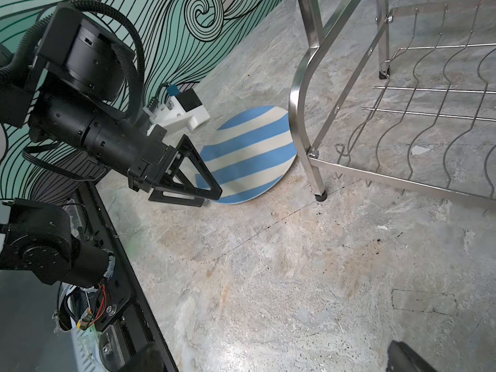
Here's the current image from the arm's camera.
Where would the rack @ (485, 125) land, top or bottom, once the image is given a quarter-turn clockwise? bottom
Of left or right, which half of the picture lacks the part of the rack @ (485, 125)? left
